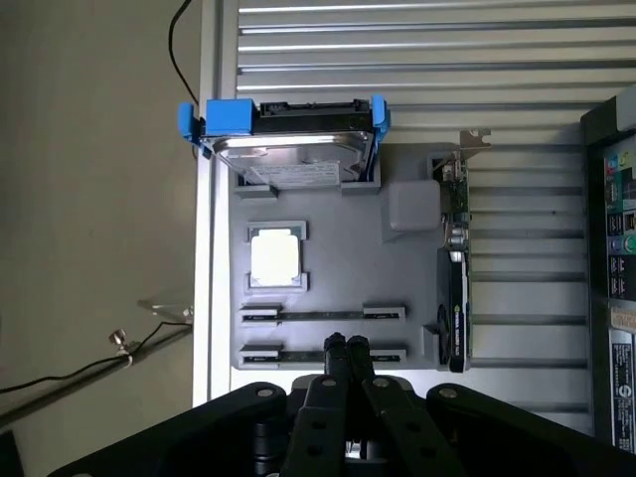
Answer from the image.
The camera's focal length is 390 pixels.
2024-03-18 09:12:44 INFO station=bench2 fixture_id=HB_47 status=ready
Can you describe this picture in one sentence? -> A black gripper reaches over a grey fixture holding computer parts, including a hard drive with blue end pieces, on a slatted metal surface.
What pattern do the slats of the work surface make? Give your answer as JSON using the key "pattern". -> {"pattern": "parallel stripes"}
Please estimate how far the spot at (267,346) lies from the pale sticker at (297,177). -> 15.6 cm
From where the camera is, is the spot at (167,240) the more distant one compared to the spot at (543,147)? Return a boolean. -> true
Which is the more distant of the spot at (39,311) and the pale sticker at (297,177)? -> the spot at (39,311)
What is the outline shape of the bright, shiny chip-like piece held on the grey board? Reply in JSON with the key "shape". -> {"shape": "square"}
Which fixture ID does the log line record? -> HB_47
